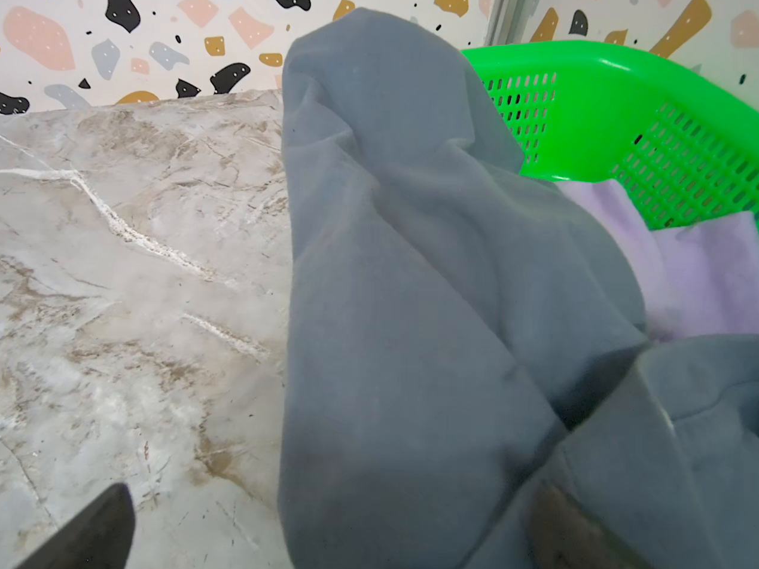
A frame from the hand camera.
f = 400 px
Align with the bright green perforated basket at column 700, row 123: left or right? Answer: right
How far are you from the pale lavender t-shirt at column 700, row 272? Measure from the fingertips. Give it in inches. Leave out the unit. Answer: 10
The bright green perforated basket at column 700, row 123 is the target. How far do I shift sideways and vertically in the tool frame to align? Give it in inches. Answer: 9 to the right and 2 up
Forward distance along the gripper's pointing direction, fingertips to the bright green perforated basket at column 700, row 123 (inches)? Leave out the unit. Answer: 8
